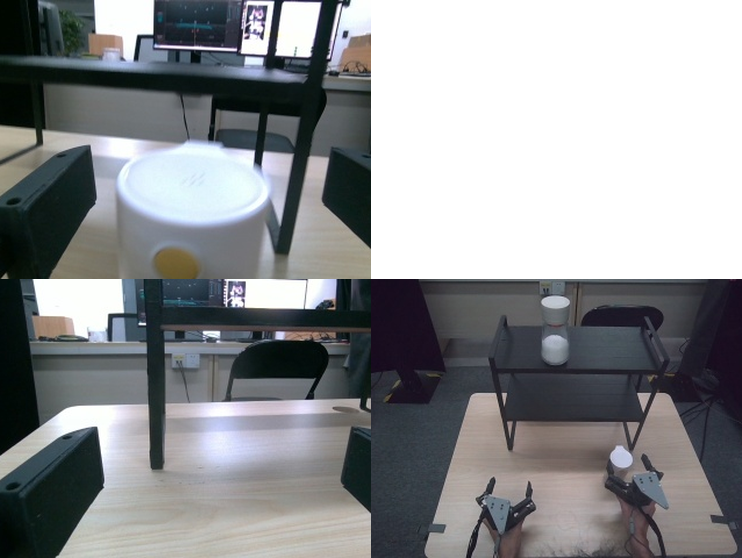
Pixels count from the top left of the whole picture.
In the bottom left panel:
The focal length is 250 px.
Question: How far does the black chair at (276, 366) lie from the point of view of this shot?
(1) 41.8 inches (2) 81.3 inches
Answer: (1) 41.8 inches

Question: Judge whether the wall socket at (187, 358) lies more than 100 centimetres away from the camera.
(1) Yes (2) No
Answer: (1) Yes

